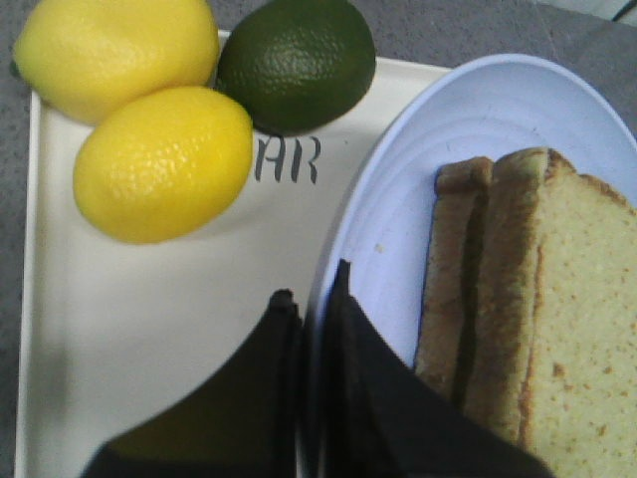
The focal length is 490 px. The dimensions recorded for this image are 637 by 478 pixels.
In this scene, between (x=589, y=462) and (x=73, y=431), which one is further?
(x=73, y=431)

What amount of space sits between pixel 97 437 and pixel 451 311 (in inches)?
5.64

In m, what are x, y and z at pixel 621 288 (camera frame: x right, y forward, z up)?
(0.102, 0.166, -0.024)

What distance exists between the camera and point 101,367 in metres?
0.200

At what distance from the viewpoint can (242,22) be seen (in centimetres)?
24.2

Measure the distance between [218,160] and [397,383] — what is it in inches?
5.57

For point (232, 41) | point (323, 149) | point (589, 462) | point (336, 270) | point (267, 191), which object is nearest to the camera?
point (336, 270)

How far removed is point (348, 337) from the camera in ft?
0.311

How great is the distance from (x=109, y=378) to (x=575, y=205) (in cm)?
18.8

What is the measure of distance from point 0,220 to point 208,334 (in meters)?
0.099

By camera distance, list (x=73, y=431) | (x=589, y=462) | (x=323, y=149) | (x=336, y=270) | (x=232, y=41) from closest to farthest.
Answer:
(x=336, y=270), (x=589, y=462), (x=73, y=431), (x=232, y=41), (x=323, y=149)

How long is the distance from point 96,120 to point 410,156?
13.8cm

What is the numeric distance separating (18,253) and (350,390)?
180 mm

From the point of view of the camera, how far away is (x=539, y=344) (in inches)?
5.74

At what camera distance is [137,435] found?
2.41 inches

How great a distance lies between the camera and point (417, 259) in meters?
0.191

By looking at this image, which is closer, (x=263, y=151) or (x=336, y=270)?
(x=336, y=270)

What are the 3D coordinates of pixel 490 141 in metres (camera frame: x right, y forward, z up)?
(0.072, 0.205, 0.031)

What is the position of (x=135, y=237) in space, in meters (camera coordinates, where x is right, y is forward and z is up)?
(-0.073, 0.194, -0.008)

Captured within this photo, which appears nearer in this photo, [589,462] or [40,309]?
[589,462]

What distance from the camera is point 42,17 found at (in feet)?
0.647

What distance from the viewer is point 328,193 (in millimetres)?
280

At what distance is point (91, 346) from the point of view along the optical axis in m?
0.201
